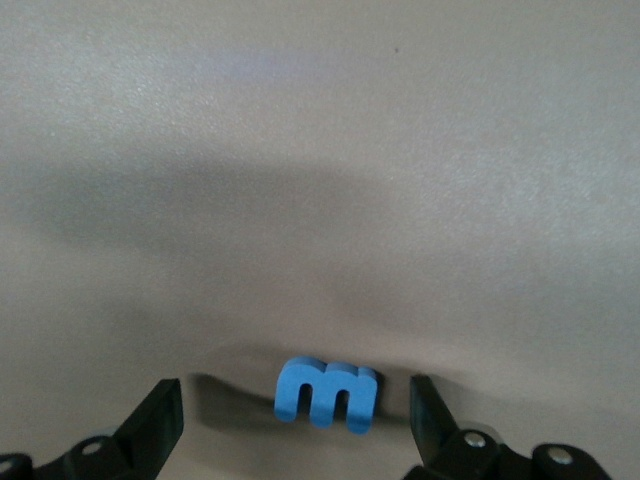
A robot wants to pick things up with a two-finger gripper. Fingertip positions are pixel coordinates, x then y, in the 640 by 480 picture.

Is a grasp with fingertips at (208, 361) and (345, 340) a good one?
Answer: No

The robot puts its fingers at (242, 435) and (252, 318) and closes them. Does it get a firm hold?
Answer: No

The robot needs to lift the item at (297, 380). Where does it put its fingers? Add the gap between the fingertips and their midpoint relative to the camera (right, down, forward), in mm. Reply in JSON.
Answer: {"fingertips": [[318, 443], [333, 334]], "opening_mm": 45, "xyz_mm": [1, 57, 147]}

